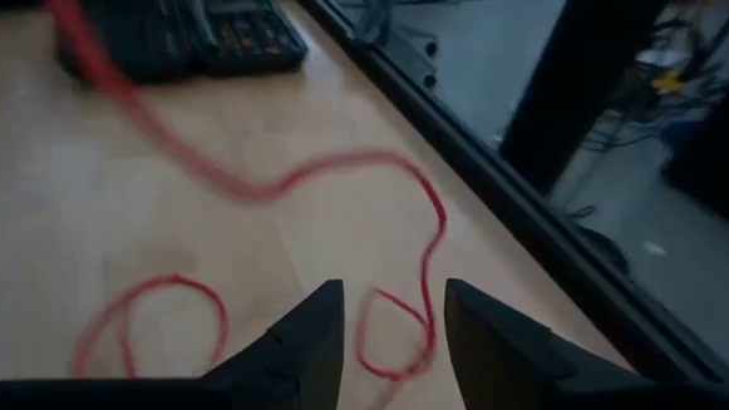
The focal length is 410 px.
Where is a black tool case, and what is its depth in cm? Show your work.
Location: (172, 39)
Opposite edges: (103, 41), (303, 41)
Apparent size = 303 - 103 = 200 px
Physical size: about 15.9 cm
Distance = focal length * physical size / apparent size = 410 * 15.9 / 200 = 32.6 cm
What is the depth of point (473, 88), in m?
2.02
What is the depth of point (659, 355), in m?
0.18
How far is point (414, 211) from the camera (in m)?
0.25
